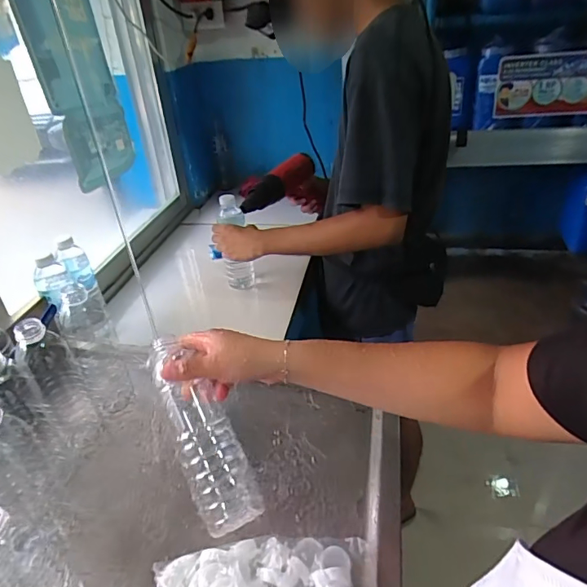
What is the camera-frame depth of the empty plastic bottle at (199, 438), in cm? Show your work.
Edge pixels: (156, 340), (240, 528)
Real size across the line of sight ≈ 21.7 cm
Size in pixels = √((240 - 156)² + (528 - 340)²) = 206 px
Focal length ≈ 460 px
Depth = focal length × real size / size in pixels = 460 × 21.7 / 206 = 48.5 cm
